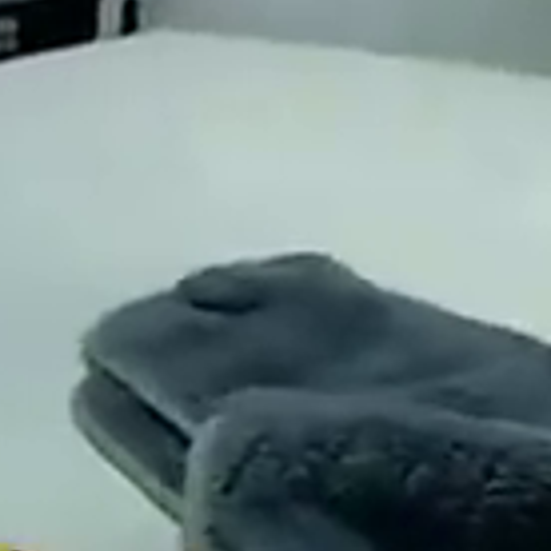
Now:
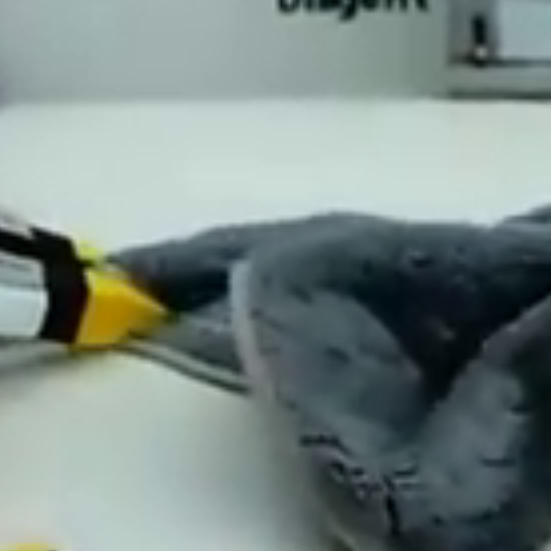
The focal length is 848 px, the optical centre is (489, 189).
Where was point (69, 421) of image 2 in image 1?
[14, 471]
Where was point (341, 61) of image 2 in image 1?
[520, 12]
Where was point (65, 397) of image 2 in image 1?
[24, 438]
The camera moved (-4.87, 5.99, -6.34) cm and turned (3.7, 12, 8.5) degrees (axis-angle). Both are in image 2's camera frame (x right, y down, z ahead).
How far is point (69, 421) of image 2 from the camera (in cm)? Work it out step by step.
Match in image 1: (14, 471)
Lens distortion: too large to triangulate
Estimated depth ≈ 27.4 cm
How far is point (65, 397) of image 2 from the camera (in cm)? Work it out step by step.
Match in image 1: (24, 438)
Lens distortion: too large to triangulate
Estimated depth ≈ 29.2 cm
